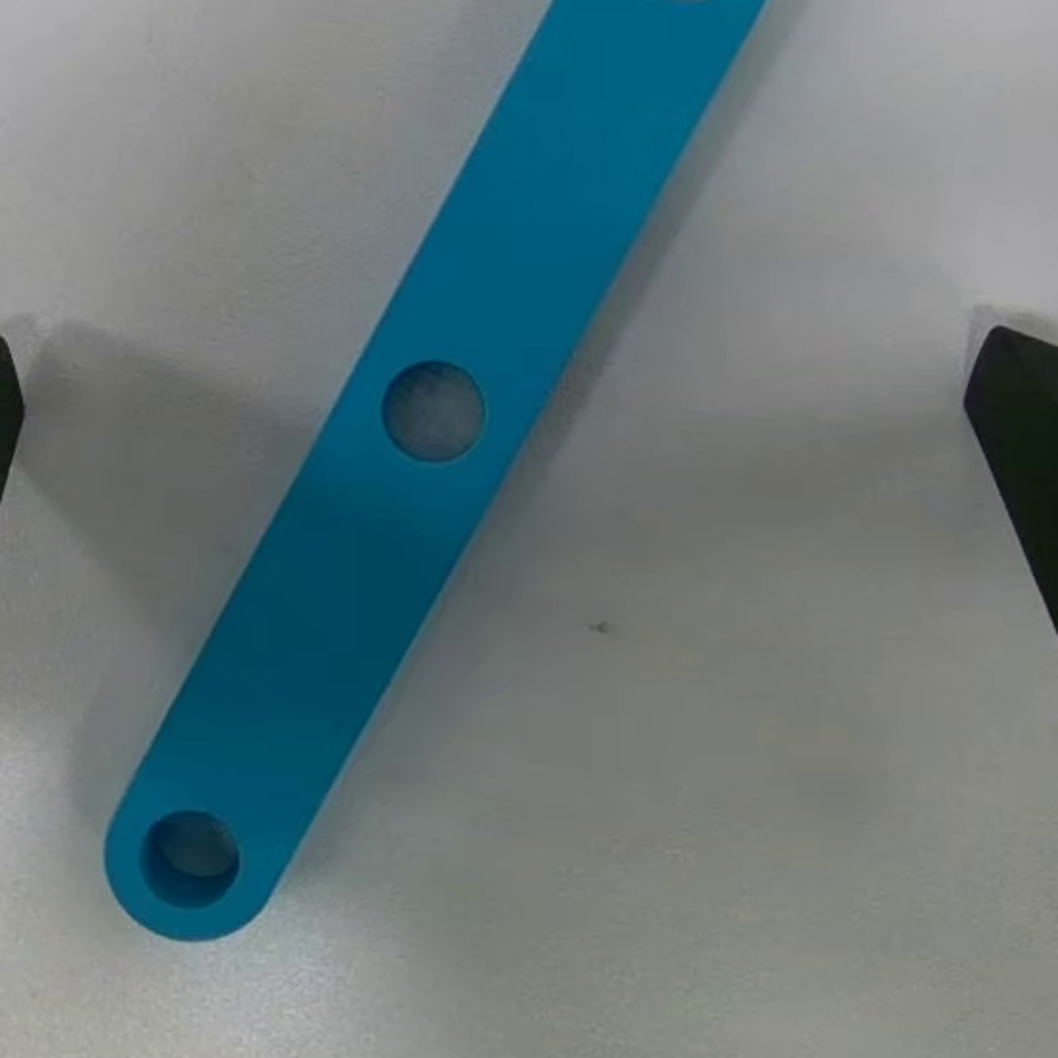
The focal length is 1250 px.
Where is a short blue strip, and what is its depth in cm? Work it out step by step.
Pixel: (437, 404)
Opposite edges: (361, 354), (524, 443)
Apparent size = √((524 - 361)² + (443 - 354)²) = 186 px
Actual size ≈ 1.8 cm
Distance = focal length · actual size / apparent size = 1250 · 1.8 / 186 = 12.1 cm
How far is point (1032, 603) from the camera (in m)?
0.132
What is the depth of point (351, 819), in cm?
13.3
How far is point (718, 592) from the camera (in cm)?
13.2
